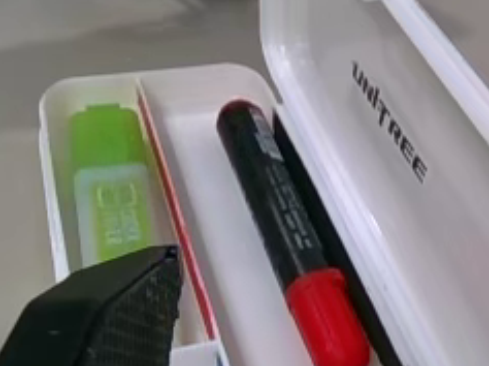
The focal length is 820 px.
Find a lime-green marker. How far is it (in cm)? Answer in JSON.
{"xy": [110, 151], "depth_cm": 27.7}
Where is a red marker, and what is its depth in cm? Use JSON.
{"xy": [327, 319], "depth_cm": 23.4}
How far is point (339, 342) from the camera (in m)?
0.229
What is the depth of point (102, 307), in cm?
7.7
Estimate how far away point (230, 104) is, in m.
0.308
